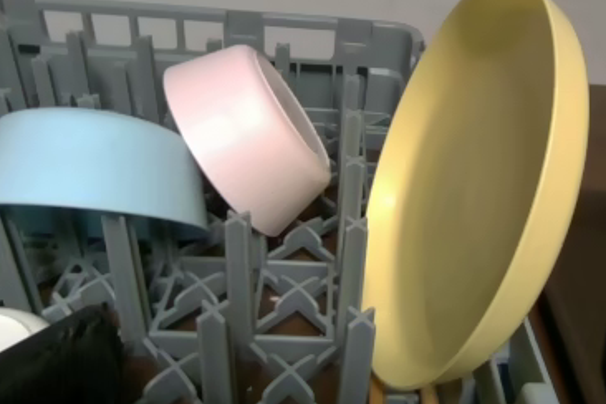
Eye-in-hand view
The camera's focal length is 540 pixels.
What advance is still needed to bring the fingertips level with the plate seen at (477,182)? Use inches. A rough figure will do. 6
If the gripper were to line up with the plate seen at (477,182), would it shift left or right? right
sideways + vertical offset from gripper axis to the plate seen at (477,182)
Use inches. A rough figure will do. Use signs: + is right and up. [2, -2]
